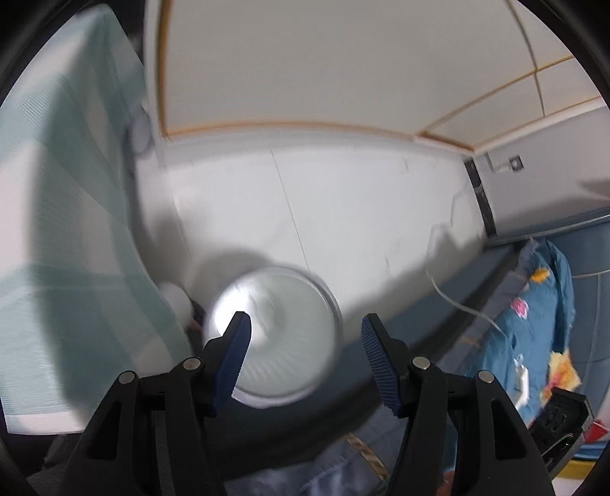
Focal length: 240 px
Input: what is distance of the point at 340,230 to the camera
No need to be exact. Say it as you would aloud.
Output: Six hundred forty-three millimetres.
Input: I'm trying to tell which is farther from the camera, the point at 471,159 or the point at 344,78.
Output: The point at 471,159.
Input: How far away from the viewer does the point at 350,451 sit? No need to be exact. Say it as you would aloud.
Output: Two hundred twelve millimetres.
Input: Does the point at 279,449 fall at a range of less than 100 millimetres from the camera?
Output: Nope.
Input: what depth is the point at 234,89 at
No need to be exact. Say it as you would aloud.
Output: Three hundred four millimetres.
